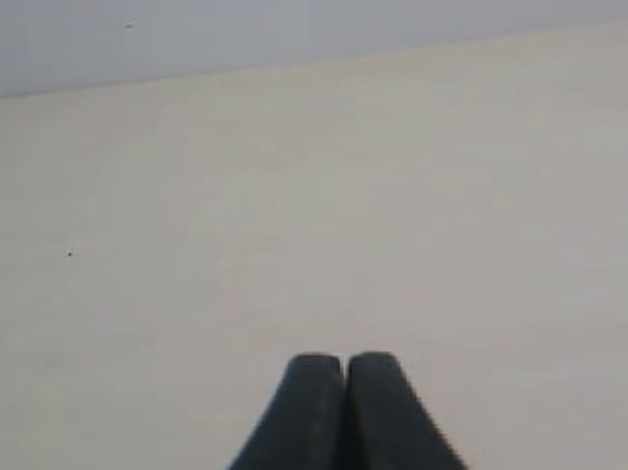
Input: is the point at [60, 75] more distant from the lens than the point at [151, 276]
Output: yes
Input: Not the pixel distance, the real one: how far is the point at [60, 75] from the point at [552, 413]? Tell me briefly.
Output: 44.9 cm
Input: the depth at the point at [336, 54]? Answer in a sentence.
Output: I'd estimate 66.6 cm.
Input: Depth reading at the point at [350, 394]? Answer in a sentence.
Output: That's 10.4 cm.
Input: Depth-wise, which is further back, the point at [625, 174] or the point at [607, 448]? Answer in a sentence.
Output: The point at [625, 174] is the more distant one.
